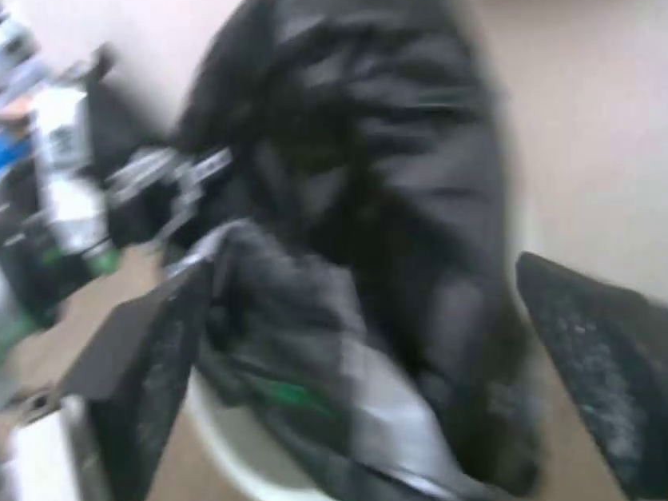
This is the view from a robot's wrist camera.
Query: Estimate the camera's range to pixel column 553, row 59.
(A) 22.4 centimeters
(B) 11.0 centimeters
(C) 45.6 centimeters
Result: C
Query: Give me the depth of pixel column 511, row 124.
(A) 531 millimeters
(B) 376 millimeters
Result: A
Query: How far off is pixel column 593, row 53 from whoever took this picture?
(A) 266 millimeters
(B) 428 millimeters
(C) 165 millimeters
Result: B
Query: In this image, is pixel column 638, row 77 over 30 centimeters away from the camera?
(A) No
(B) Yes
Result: B
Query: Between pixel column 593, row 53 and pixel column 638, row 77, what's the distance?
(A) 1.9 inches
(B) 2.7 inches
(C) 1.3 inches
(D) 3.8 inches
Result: A
